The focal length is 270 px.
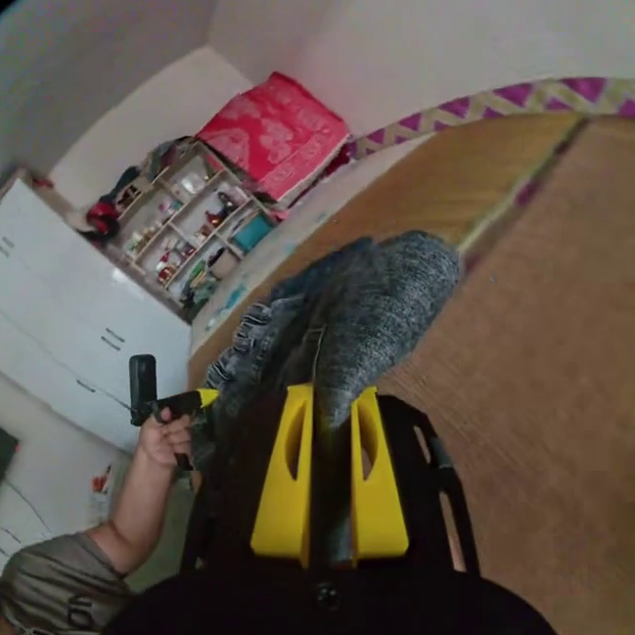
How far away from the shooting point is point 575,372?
188 mm

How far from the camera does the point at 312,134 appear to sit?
237.2 cm

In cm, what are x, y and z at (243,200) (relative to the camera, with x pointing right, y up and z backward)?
(-77.1, 124.7, -279.0)

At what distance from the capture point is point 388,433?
0.266 ft

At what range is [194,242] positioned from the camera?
2.81 meters

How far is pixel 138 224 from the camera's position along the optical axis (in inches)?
101.35

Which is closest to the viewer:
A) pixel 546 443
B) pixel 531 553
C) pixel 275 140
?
pixel 531 553

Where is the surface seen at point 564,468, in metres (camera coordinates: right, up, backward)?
(0.199, -0.107, -0.142)

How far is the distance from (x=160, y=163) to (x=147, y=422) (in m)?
2.98

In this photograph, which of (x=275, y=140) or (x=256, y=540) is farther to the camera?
(x=275, y=140)

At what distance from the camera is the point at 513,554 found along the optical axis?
0.12m

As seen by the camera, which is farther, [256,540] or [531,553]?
[531,553]

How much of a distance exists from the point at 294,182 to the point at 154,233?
1505 millimetres

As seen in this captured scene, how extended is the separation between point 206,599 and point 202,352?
1.18 m

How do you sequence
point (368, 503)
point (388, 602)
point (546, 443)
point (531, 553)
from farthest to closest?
1. point (546, 443)
2. point (531, 553)
3. point (368, 503)
4. point (388, 602)

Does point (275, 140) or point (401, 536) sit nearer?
point (401, 536)

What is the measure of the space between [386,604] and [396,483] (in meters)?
0.03

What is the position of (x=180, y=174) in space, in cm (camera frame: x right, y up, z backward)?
(-140.2, 153.9, -256.8)

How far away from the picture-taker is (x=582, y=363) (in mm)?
188

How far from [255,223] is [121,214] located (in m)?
1.40

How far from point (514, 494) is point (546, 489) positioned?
28mm

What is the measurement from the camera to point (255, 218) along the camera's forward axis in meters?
2.92

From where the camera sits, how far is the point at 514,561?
0.12 m
